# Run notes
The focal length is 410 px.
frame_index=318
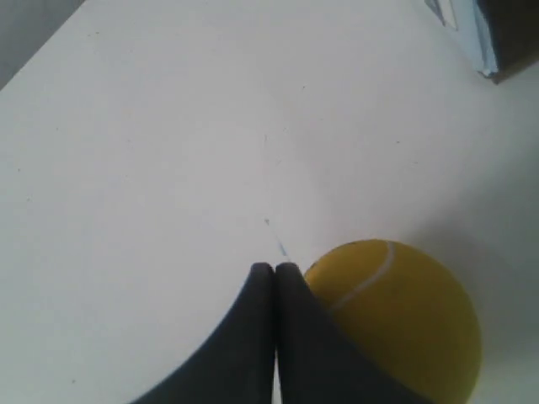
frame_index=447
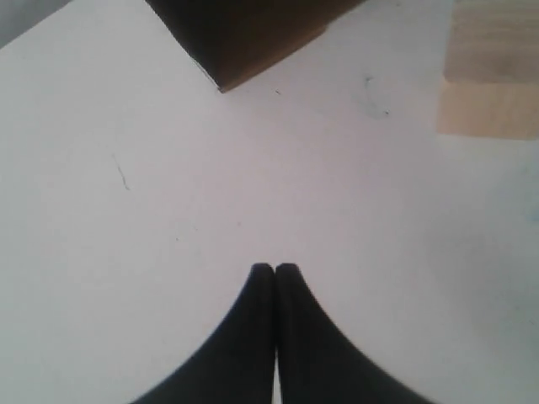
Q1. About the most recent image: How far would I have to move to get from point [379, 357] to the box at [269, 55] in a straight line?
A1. 0.245 m or so.

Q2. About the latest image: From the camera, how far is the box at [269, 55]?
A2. Roughly 0.352 m.

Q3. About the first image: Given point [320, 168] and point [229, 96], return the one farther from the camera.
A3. It's point [229, 96].

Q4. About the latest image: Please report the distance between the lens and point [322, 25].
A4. Roughly 0.350 m.

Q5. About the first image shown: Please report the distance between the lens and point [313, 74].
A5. Estimated at 0.206 m.

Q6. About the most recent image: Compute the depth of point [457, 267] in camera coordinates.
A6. The camera is 0.250 m from point [457, 267].

